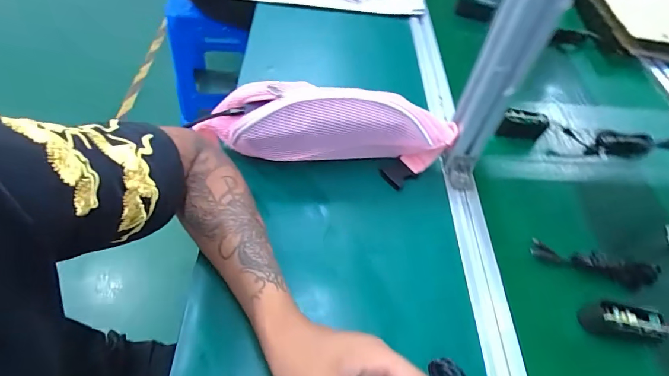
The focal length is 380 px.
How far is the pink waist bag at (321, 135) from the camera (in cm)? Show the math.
Edges: (220, 102), (444, 150)
True size ≈ 29.1 cm
Size in pixels = √((444 - 220)² + (150 - 102)²) = 229 px
Distance = focal length × true size / size in pixels = 380 × 29.1 / 229 = 48.3 cm
